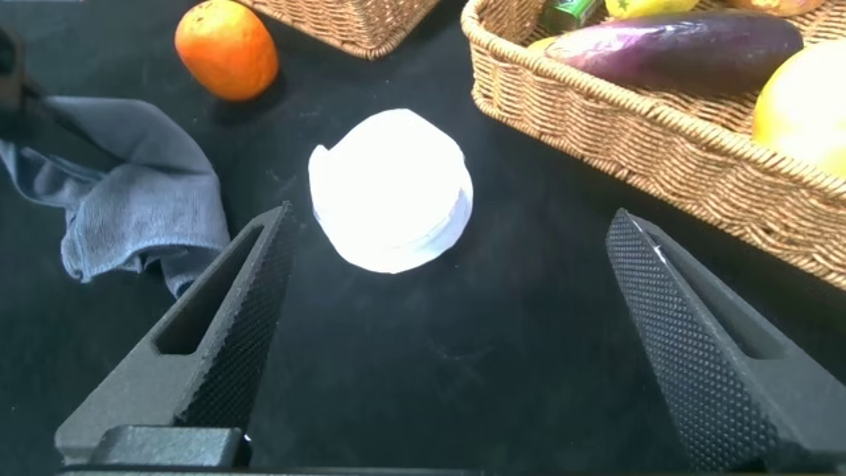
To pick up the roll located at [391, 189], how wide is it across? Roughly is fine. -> 10 centimetres wide.
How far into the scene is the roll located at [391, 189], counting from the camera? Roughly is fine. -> About 27 centimetres.
